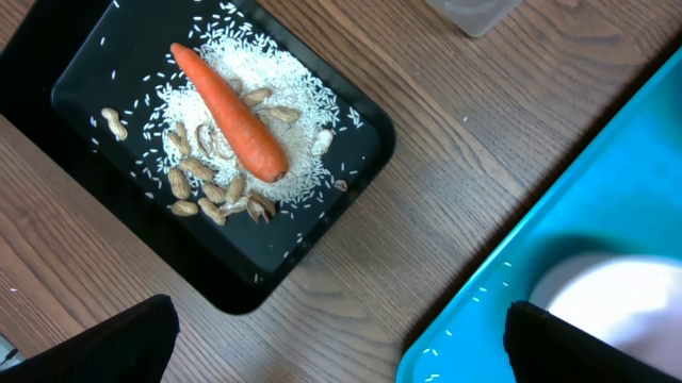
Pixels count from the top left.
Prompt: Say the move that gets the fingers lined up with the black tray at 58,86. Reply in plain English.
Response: About 239 mm left and 25 mm up.

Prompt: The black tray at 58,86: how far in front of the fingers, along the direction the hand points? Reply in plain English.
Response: 227 mm forward.

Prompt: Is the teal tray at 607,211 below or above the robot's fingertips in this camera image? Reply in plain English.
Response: In the camera image, the teal tray at 607,211 is above the robot's fingertips.

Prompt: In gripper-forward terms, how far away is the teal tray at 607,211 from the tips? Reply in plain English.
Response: About 150 mm, forward only.

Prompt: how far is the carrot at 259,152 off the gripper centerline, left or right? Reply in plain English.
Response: Best guess: 56 mm left.

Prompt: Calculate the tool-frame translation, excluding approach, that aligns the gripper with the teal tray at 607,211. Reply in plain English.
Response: The in-plane displacement from the gripper axis to the teal tray at 607,211 amounts to 195 mm right and 51 mm down.

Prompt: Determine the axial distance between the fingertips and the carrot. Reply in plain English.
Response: About 154 mm, forward only.

